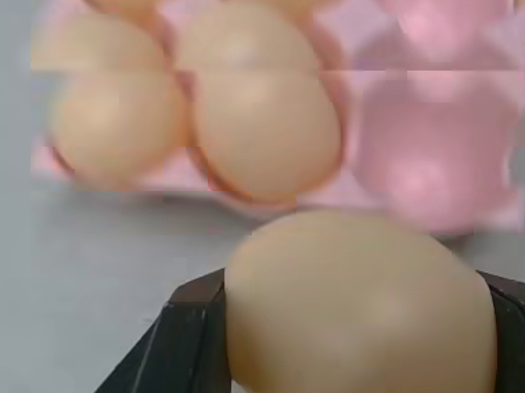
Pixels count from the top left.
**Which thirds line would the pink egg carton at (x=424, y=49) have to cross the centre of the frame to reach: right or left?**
left

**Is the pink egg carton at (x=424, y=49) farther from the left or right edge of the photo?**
left

